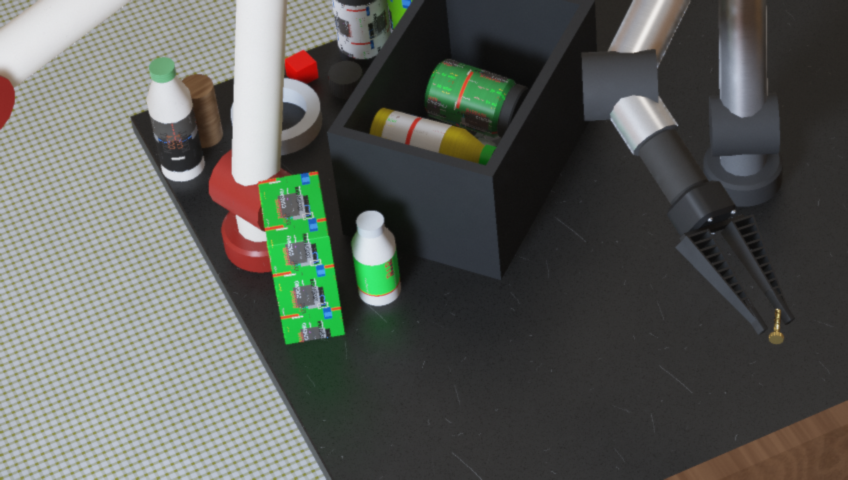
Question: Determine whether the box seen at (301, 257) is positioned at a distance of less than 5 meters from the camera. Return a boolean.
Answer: True

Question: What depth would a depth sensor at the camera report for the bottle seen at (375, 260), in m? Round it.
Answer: Around 2.8 meters

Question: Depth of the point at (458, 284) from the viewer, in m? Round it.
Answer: Around 2.8 meters

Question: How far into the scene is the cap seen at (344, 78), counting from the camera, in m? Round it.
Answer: Around 3.1 meters

